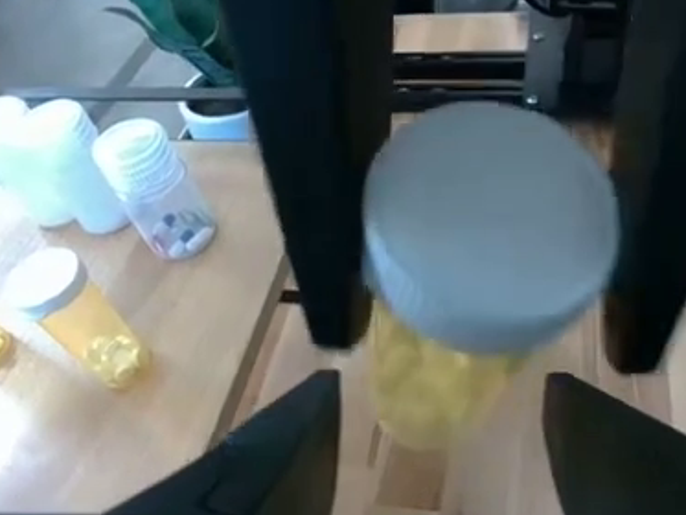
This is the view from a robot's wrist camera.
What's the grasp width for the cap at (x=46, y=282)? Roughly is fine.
about 1 inch

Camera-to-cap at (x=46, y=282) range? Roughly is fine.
about 9 inches

